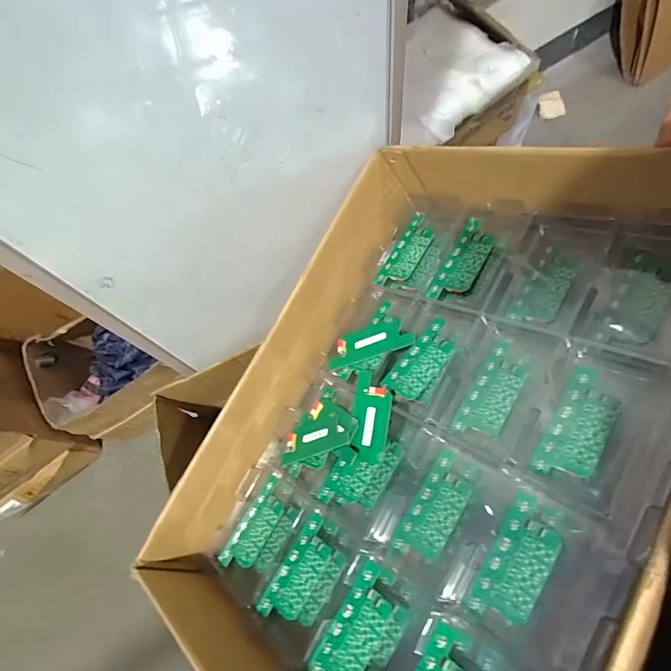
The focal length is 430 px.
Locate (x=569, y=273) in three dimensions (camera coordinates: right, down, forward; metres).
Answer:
(0.299, -0.080, 0.545)

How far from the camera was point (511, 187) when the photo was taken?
557 mm

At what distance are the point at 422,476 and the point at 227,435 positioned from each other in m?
0.276

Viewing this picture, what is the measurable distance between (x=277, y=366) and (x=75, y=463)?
3.028 feet

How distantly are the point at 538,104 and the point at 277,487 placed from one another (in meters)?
1.645

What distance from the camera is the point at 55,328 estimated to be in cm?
112.5

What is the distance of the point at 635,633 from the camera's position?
0.277 m

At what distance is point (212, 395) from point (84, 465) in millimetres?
562

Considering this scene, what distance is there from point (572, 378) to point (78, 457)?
1276mm

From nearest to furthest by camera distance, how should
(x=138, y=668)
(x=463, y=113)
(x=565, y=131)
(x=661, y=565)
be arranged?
1. (x=661, y=565)
2. (x=463, y=113)
3. (x=138, y=668)
4. (x=565, y=131)

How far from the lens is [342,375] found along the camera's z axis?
63.6 centimetres

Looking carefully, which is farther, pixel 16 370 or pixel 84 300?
pixel 16 370

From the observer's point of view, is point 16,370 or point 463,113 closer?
point 463,113

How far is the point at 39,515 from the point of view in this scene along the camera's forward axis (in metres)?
1.208

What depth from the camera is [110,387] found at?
108.2 centimetres

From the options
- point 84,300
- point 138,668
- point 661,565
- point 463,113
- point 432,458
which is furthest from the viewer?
point 138,668

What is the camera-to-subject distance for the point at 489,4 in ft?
4.227

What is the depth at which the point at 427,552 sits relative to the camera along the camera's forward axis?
487mm

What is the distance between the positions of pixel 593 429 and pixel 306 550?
1.221 ft

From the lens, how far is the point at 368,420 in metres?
0.560

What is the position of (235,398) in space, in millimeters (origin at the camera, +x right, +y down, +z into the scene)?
(-143, 91, 608)

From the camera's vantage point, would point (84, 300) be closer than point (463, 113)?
Yes

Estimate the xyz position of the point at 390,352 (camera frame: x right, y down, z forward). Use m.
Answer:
(0.078, 0.025, 0.607)
